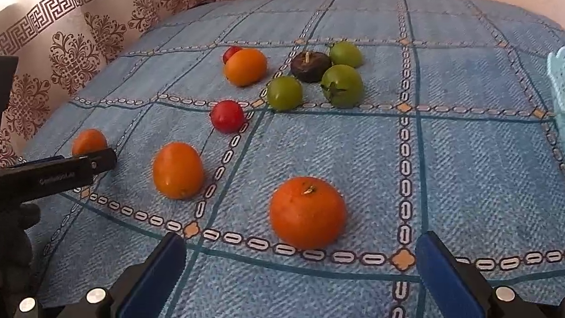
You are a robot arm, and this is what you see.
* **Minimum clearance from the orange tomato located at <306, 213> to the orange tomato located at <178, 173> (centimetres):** 5.9 cm
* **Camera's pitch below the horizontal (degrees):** 45°
